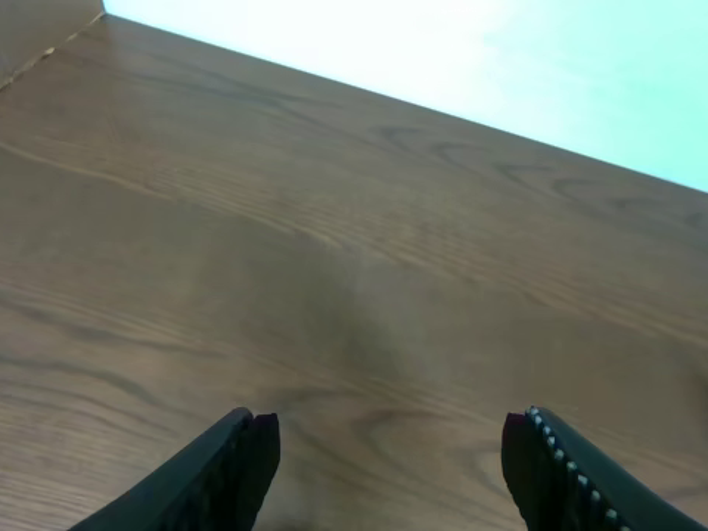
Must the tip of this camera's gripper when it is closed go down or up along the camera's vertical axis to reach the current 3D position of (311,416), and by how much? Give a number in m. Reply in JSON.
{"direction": "down", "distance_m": 0.118}

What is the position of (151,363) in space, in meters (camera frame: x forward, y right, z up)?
(0.497, -0.202, -0.099)

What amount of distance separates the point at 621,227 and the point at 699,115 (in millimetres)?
216

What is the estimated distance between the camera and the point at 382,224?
0.651m

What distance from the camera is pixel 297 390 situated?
1.644 feet

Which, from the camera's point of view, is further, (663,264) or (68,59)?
(68,59)

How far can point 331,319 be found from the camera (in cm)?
55.4

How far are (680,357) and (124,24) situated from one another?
1.002 metres

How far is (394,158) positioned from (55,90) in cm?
49.7

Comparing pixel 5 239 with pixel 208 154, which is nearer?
pixel 5 239

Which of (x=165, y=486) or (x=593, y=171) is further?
(x=593, y=171)

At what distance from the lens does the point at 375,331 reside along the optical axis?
0.554 metres

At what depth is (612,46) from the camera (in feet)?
2.193

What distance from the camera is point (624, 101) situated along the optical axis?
2.366ft

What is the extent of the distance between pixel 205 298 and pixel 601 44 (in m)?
0.650

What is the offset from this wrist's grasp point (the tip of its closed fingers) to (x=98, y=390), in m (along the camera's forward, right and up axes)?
(0.380, -0.250, -0.085)

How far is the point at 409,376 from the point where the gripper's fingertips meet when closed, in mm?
443

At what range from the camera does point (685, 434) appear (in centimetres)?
52.6

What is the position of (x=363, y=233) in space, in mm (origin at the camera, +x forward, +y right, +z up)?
(637, 14, 42)

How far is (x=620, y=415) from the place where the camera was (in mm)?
530

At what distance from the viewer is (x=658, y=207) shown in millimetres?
759

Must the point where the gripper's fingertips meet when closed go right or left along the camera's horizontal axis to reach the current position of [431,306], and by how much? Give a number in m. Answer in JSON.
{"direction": "right", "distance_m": 0.089}

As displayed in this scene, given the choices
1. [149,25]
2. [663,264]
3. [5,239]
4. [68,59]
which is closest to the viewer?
[5,239]

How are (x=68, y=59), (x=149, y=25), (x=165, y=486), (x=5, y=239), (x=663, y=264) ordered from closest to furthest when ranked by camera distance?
(x=165, y=486) → (x=5, y=239) → (x=663, y=264) → (x=68, y=59) → (x=149, y=25)

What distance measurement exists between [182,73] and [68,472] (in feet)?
1.974

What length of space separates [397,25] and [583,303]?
1.637 feet

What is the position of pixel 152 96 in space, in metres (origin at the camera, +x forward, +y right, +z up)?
(0.740, -0.299, 0.253)
